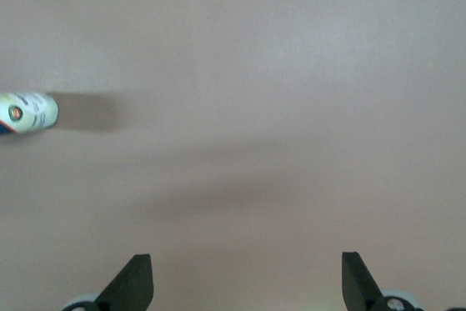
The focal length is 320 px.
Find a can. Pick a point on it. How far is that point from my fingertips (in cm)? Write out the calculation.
Where the fingertips would meet: pixel (247, 258), depth ≈ 16.4 cm
Can: pixel (27, 113), depth ≈ 56.3 cm
Forward = object depth − fingertip depth = 56.3 − 16.4 = 39.9 cm
Right of the fingertips ≈ -41.4 cm
Down from the fingertips ≈ -10.7 cm
Total distance = √(forward² + right² + down²) = √(39.9² + (-41.4)² + (-10.7)²) = 58.5 cm
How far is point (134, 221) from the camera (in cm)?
69.7
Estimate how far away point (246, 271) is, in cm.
70.6
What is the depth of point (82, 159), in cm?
67.8
